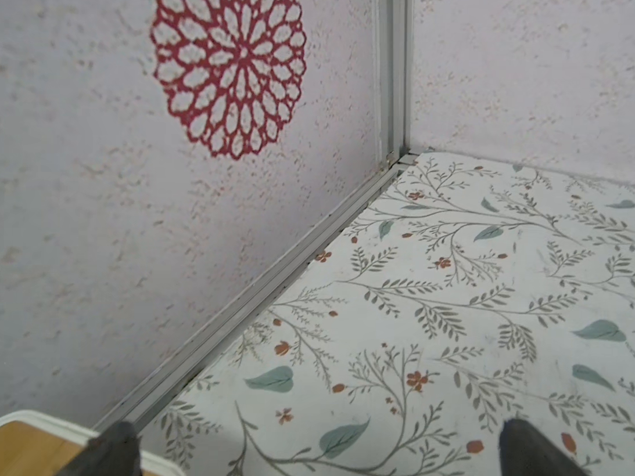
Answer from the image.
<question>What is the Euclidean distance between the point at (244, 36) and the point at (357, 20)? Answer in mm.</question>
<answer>175 millimetres</answer>
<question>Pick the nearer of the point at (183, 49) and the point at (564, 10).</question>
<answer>The point at (183, 49)</answer>
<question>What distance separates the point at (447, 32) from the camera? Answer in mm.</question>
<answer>462 millimetres</answer>
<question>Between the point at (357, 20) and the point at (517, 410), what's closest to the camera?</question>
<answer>The point at (517, 410)</answer>
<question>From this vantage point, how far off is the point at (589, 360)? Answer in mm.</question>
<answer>250 millimetres</answer>
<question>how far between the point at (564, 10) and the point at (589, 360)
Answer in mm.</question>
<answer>328 millimetres</answer>
